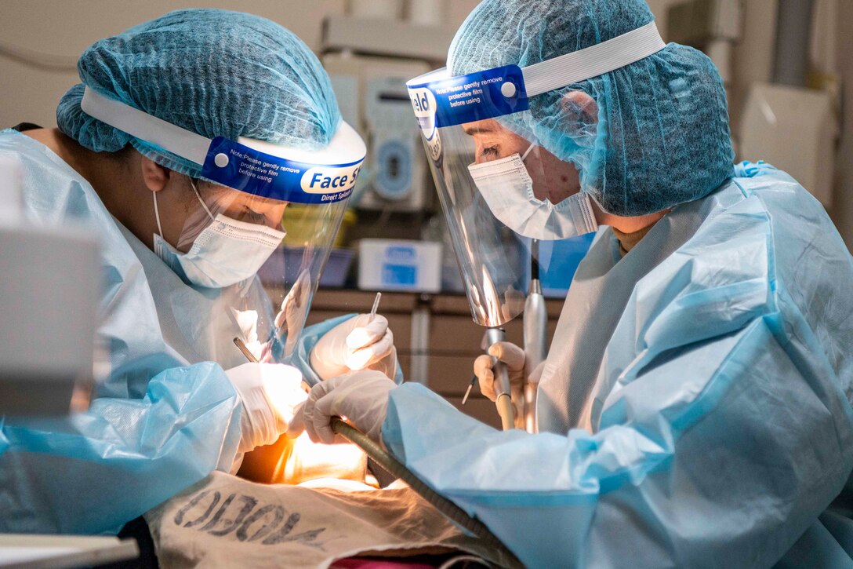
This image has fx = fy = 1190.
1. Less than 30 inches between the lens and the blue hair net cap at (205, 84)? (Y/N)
N.
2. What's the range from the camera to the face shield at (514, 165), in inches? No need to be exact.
41 inches.
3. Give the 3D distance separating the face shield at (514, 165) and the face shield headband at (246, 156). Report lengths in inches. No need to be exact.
9 inches.
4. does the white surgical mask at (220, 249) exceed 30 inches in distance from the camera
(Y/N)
Y.
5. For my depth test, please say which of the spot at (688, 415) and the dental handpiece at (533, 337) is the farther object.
The dental handpiece at (533, 337).
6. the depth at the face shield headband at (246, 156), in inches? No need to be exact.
42 inches.
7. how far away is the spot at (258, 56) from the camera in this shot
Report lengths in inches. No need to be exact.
43 inches.
